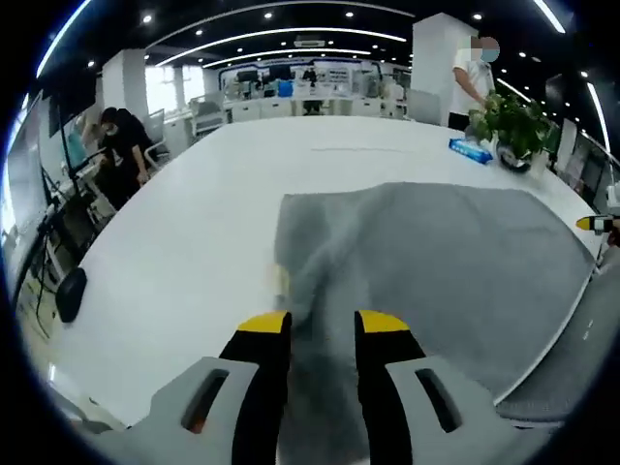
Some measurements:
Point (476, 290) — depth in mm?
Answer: Roughly 178 millimeters.
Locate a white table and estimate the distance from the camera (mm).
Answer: (194, 232), 264 millimeters
